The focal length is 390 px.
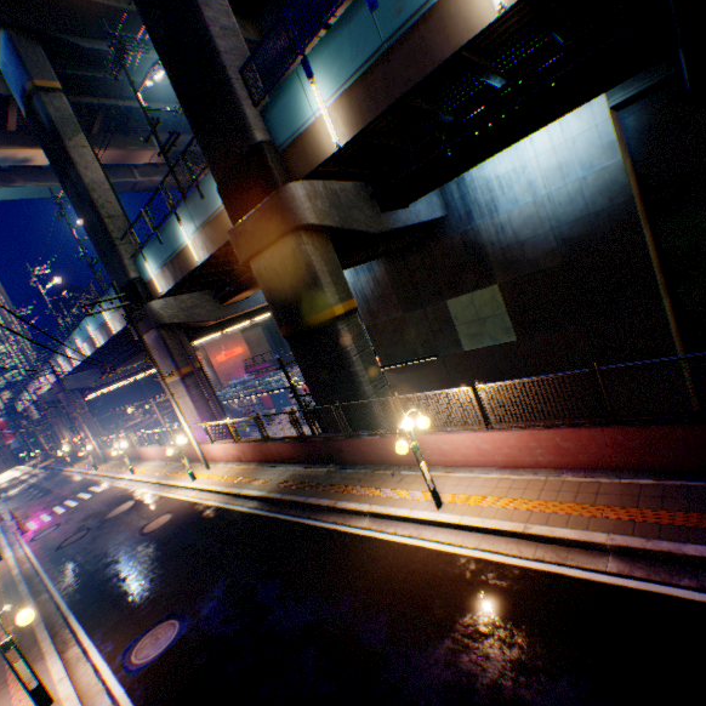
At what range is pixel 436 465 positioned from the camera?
10.6 metres

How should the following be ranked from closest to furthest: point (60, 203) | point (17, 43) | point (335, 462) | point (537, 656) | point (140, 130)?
point (537, 656) → point (335, 462) → point (17, 43) → point (60, 203) → point (140, 130)

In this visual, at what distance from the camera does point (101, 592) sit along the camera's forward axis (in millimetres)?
12215

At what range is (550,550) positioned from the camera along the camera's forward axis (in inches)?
265

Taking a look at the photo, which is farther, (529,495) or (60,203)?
(60,203)

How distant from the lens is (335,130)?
1145cm

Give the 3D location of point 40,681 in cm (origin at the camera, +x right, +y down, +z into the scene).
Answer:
(-634, 667, 793)

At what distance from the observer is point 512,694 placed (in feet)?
16.0

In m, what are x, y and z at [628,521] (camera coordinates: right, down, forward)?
(4.65, 2.84, 6.40)

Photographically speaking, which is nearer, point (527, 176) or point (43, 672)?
point (43, 672)

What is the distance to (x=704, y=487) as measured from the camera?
21.1 ft

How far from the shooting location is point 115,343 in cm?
3448

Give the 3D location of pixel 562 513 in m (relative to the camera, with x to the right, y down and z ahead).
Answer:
(3.93, 3.03, 7.16)

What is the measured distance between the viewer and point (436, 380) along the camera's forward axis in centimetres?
2350

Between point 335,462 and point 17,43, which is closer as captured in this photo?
point 335,462

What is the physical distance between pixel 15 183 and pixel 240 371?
34234mm

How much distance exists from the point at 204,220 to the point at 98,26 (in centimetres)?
1547

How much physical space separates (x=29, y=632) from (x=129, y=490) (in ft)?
40.9

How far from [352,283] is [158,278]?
1117 cm

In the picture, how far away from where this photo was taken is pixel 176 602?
32.8 ft

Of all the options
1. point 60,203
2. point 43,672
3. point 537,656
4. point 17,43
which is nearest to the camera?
point 537,656

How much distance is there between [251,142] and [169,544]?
1388cm

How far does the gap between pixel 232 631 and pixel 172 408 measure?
54617 millimetres
